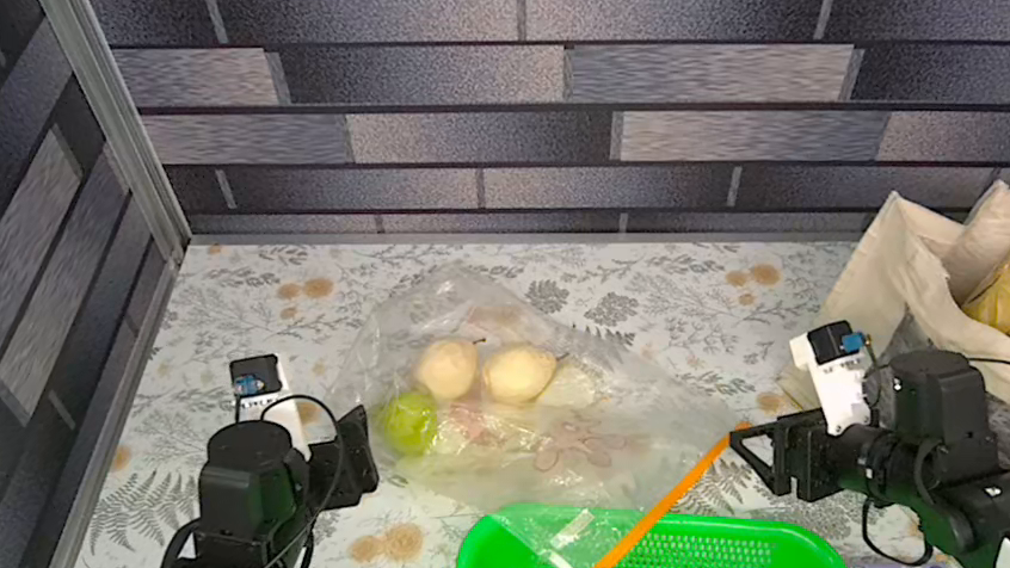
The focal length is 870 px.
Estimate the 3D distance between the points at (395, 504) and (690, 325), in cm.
44.3
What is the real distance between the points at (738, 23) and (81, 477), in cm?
95.9
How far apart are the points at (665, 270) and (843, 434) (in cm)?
50.9
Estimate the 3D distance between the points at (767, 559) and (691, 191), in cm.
54.6
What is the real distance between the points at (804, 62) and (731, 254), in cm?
28.1
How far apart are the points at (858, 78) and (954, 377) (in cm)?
57.8
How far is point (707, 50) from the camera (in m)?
1.053
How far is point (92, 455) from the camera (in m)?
1.070
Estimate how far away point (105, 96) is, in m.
1.050
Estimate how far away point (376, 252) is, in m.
1.225
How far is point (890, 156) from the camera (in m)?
1.182
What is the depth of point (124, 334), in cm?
114.6
